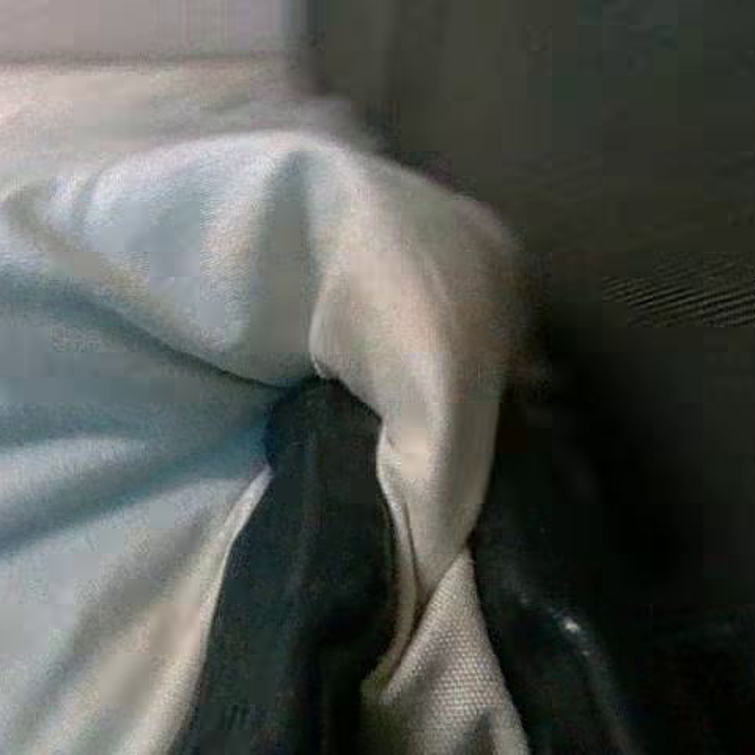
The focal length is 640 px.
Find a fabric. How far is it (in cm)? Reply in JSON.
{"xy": [307, 598], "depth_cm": 5.7}
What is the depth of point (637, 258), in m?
0.120
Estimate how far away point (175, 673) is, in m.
0.074
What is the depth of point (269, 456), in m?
0.083
